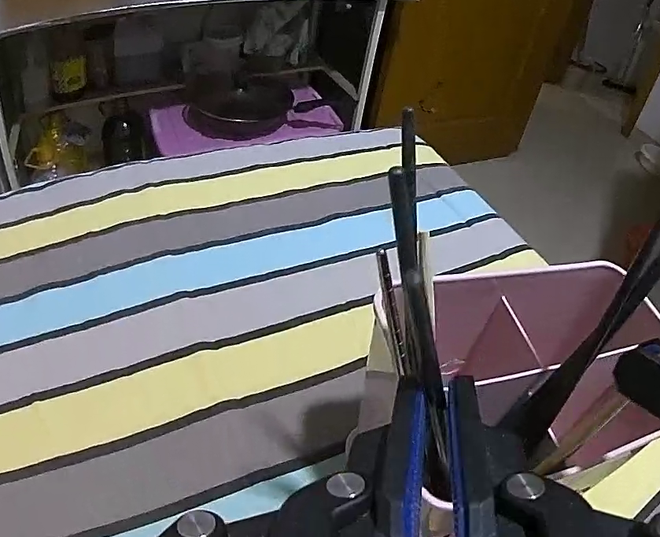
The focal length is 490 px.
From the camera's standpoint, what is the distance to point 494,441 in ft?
0.301

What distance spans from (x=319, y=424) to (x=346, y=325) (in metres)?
0.088

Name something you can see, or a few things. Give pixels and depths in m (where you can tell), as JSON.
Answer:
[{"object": "pink divided utensil holder", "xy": [530, 325]}, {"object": "black chopstick", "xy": [410, 219]}, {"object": "striped table", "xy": [54, 305], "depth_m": 0.346}]

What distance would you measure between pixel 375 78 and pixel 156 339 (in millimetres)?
1340

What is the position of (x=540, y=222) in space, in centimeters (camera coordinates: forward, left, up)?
(169.4, -78.9, 17.6)

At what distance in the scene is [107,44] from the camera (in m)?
1.184

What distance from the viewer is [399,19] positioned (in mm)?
1295

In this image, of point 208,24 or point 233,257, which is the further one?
point 208,24

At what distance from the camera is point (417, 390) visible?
113 millimetres

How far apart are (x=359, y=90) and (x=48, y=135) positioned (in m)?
0.967

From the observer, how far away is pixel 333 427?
0.305 meters

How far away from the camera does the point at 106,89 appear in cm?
125.3

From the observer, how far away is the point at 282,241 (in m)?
0.427

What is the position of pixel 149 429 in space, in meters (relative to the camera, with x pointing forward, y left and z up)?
(0.288, 0.122, -0.102)

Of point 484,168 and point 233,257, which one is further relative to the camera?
point 484,168

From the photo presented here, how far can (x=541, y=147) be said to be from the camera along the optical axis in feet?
7.047

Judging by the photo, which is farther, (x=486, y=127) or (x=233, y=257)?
(x=486, y=127)

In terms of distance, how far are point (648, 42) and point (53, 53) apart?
3.906 m
